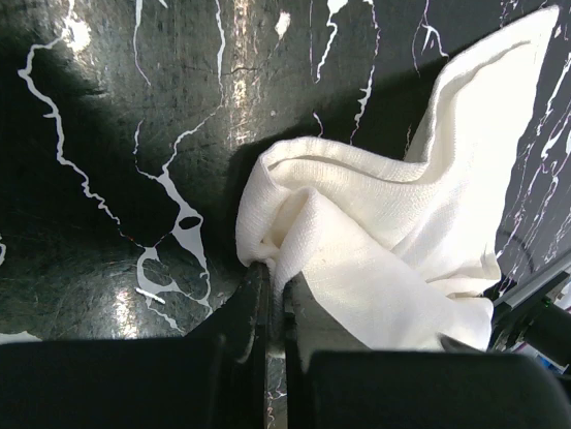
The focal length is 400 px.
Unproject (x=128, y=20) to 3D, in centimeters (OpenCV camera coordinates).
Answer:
(-3.6, -4.4, 9.2)

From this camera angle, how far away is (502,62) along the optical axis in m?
0.192

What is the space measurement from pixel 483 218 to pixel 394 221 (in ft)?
0.350

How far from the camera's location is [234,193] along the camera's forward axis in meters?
0.135

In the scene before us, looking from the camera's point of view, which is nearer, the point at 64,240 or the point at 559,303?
the point at 64,240

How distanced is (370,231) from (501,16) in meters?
0.114

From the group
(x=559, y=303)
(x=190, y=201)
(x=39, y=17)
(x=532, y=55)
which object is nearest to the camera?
(x=39, y=17)

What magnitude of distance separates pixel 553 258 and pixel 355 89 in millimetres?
479

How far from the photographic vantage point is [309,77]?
131 mm

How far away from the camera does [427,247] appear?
0.208m

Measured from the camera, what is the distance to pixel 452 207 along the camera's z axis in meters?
0.200

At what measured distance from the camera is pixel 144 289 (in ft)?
0.427

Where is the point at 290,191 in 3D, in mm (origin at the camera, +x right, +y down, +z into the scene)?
(2, -8, 138)

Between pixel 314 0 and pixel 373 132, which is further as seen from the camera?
pixel 373 132

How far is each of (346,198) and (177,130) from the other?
73 millimetres

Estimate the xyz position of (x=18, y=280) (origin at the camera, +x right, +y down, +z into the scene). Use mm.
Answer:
(-70, 17, 104)

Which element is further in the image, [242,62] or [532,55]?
[532,55]

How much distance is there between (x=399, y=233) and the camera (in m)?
0.181

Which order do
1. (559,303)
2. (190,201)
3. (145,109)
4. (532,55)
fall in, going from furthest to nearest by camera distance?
(559,303)
(532,55)
(190,201)
(145,109)

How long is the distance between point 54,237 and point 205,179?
0.147ft

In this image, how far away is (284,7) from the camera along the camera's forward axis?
114mm

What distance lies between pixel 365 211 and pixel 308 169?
0.120 ft

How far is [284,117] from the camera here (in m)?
0.133
